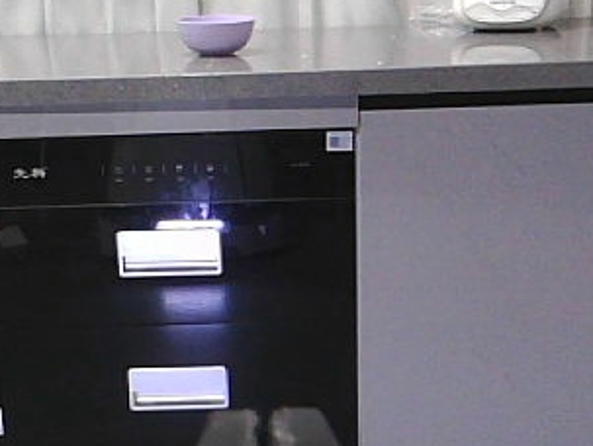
The surface at (341, 341): less than 4 metres from camera? (Y/N)

Y

What's the depth to the surface at (312, 321) (metres)?

1.6

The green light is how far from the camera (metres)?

not in the image

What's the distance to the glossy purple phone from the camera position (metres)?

glossy purple phone not visible

Locate a lavender bowl with one point.

(214, 34)

